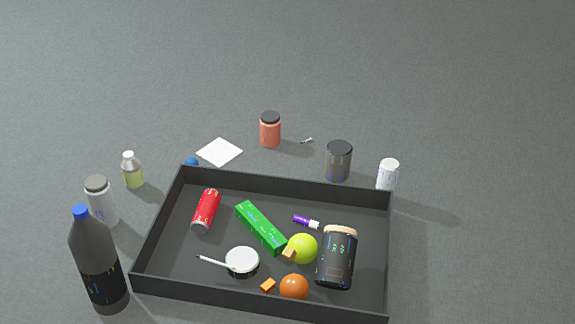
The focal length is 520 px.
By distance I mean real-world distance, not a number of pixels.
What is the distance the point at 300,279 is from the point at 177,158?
63.4cm

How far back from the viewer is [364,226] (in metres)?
1.415

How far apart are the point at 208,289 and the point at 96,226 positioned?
29.2 centimetres

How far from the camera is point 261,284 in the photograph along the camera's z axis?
1.239m

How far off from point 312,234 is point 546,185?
723 mm

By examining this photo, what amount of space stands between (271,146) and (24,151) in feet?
2.590

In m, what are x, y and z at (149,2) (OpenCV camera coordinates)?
(-0.658, -0.758, 2.488)

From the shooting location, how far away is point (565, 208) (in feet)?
4.903

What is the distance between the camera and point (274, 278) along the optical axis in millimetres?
1274

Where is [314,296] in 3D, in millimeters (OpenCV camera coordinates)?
(65, 322, 1238)

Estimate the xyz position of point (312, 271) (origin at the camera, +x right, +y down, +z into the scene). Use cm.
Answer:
(6.1, 27.4, 129.5)

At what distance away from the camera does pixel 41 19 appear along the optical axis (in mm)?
2341

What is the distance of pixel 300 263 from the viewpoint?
4.214ft

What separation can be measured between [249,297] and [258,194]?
39.9cm

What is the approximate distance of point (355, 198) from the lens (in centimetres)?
145.3

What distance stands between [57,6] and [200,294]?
1848 mm

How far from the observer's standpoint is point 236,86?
193.9 centimetres

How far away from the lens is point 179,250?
1.334 metres
